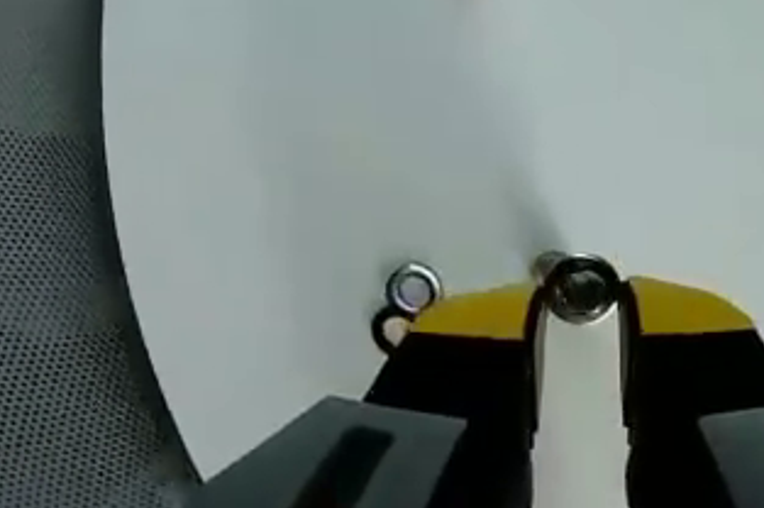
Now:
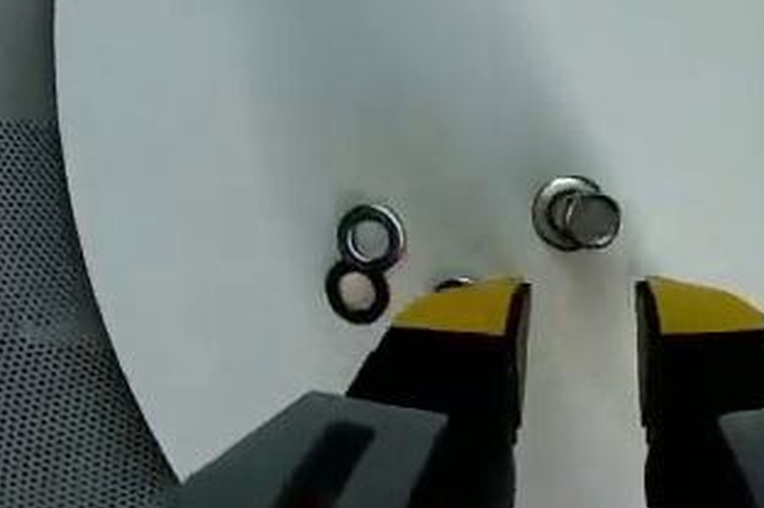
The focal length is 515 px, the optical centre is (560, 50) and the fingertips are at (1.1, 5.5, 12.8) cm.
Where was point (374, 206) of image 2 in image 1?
[416, 267]
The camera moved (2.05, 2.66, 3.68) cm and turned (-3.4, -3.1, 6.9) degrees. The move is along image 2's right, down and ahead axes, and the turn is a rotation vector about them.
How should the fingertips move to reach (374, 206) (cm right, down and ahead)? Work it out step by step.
In image 1: (416, 267)
Lens distortion: noticeable, but triangulation still works here
With the camera's turn undone = (416, 267) rotated by (3.4, 3.1, -6.9) degrees = (473, 243)
Shift in x = 473 - 374 = 99 px
Pixels from centre = 473 - 560 = -87 px
Depth = (focal length * move right - pixels from centre * move ahead) / shift = (515 * 2.05 - (-87) * 3.68) / 99 = (1055.75 - (-320.16)) / 99 = 1375.91 / 99 = 13.9 cm
Right of the camera ≈ -5.5 cm
Down from the camera ≈ 4.6 cm
Offset = (right, down, depth) - fingertips = (-5.5, 4.6, 13.9) - (1.1, 5.5, 12.8) = (-6.6, -0.9, 1.1) cm
If I closed now, would that point be between the fingertips? no
